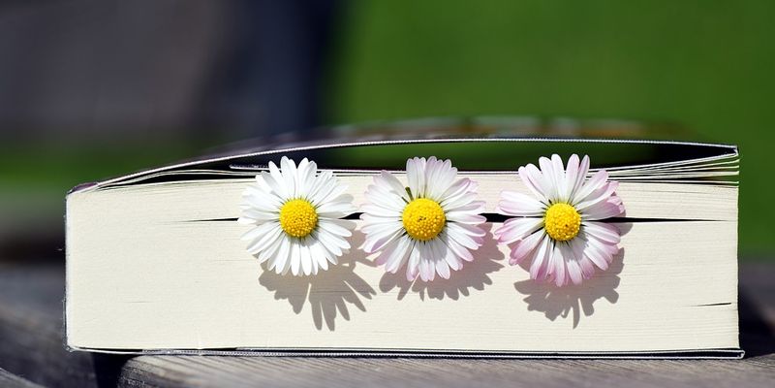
Give an estimate of the distance between the book at <356, 305> and the daisy flower at <561, 220>.
[1] 134 mm
[2] 61 mm
[3] 41 mm
[4] 90 mm
3
How far away from the viewer does the pink-tinged petal at <519, 205> sit?
[1] 229 mm
[2] 449 mm
[3] 882 mm
1
What is the distance between the surface at <550, 275> and the pink-tinged petal at <519, 205>, measured point to point?
14 mm
What's the depth to the daisy flower at <561, 220>?
[1] 332 mm
[2] 228 mm
2
Distance of the book at <356, 305> from the lens?
[1] 117 mm
[2] 235 mm
2
